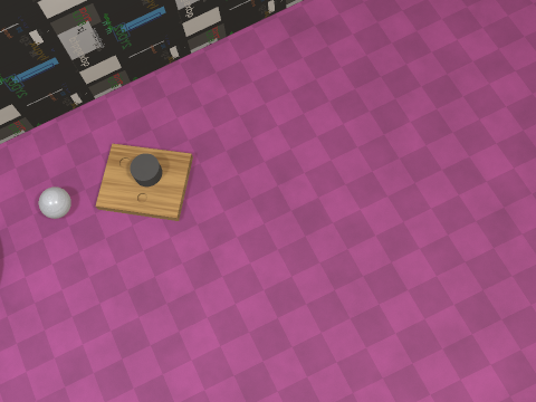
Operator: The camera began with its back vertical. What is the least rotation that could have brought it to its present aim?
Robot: Approximately 69 deg
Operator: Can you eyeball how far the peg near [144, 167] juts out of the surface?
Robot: Approximately 2.1cm
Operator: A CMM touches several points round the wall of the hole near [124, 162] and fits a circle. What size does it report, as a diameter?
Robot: Approximately 1.5cm
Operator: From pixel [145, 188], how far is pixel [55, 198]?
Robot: Approximately 11.3cm
